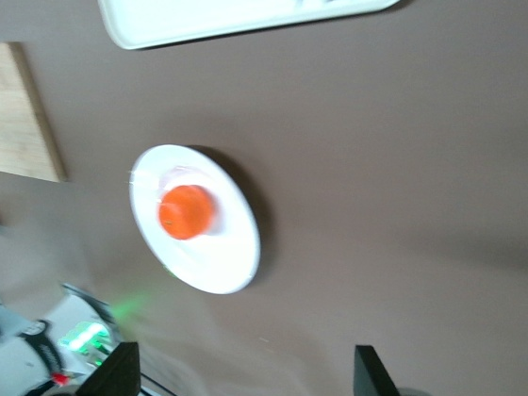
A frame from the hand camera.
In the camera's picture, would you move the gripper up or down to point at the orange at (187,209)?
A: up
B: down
A
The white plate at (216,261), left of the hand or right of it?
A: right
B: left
B
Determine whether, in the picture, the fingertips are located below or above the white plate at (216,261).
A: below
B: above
A
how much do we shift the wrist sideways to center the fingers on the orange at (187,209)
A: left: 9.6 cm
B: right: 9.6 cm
A
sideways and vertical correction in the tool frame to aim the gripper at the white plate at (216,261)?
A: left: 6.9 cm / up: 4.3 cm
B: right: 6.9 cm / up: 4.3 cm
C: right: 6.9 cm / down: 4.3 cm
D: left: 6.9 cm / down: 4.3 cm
D
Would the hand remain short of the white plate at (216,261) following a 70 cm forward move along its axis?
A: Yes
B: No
B
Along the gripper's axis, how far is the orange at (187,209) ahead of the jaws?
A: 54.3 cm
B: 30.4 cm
B
